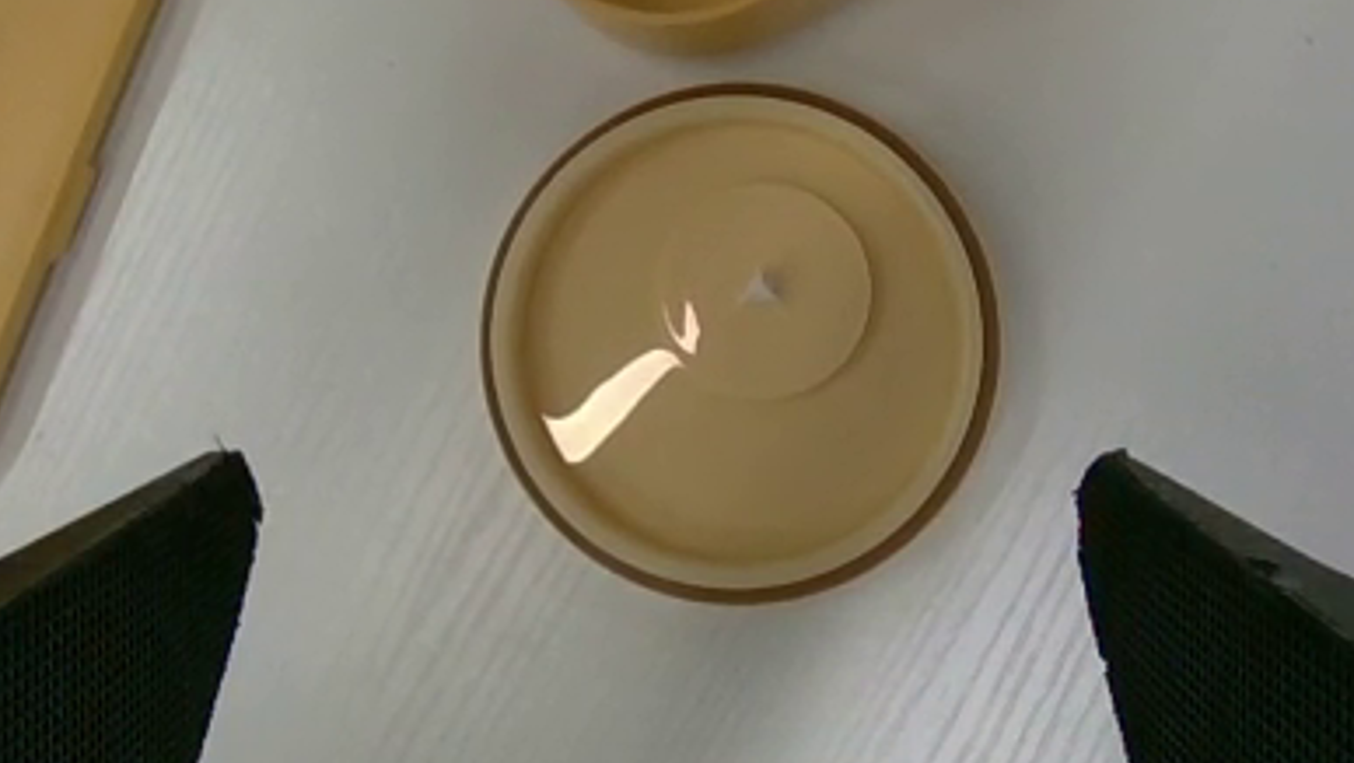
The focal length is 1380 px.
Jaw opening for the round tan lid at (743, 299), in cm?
A gripper closing on the round tan lid at (743, 299) needs an opening of about 10.9 cm.
